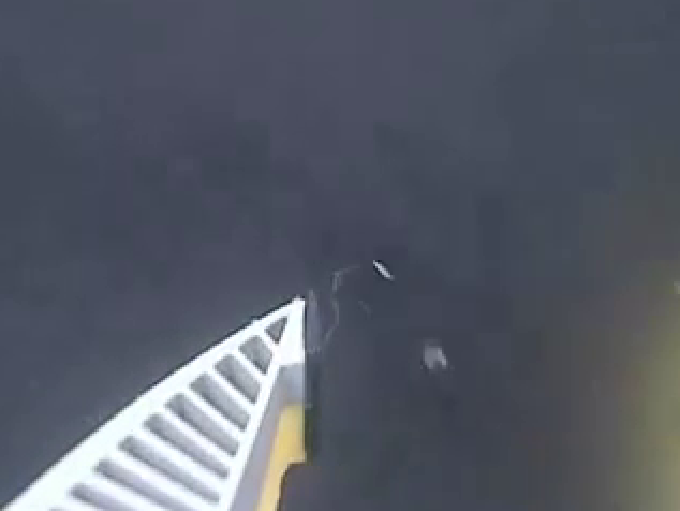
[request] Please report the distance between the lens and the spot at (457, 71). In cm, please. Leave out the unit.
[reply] 40.3
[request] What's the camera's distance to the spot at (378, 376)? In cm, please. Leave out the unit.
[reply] 34.4
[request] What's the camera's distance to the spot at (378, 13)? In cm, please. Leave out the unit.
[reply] 40.9
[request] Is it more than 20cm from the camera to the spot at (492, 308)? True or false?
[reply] true
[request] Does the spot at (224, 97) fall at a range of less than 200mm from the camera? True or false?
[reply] false
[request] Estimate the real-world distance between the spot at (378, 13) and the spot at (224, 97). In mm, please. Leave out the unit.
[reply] 80
